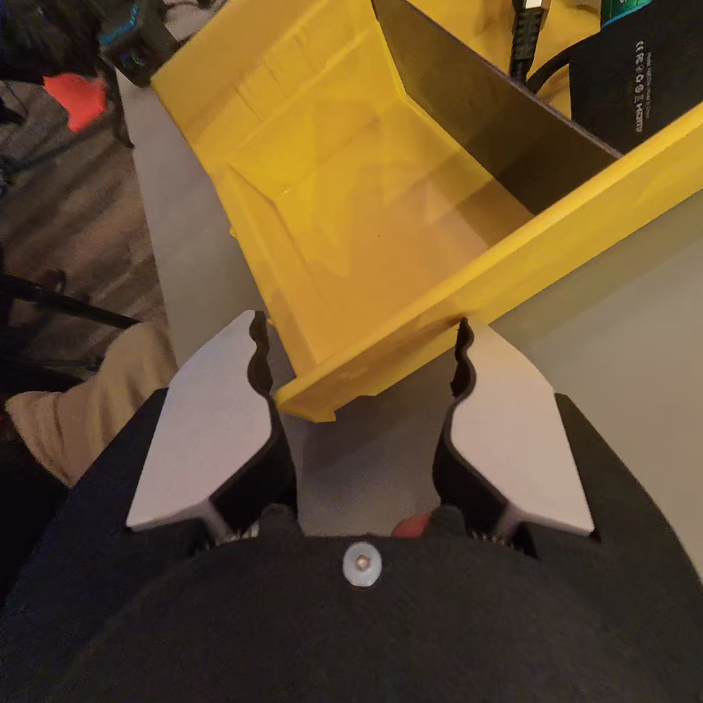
What distance is there between the point at 86,155 and the point at 61,259?
a: 0.7m
b: 0.4m
a
Calculate the distance from the point at 698,107 to the point at 395,485.
a: 0.7m
b: 0.3m
c: 0.2m
d: 0.1m
c
Compute the depth of the point at 113,86 in camera coordinates.
a: 3.0m
b: 2.1m
b
what is distance of the point at 61,259 to the camera
a: 1.2m
b: 1.8m
b
How far apart, point to point, are the point at 129,89 and the point at 113,86?
a: 0.6m
b: 2.4m
c: 1.5m
d: 1.0m
b
How much distance separates the camera from the point at 86,155?
a: 5.3m
b: 3.3m
c: 2.0m
d: 1.3m
c
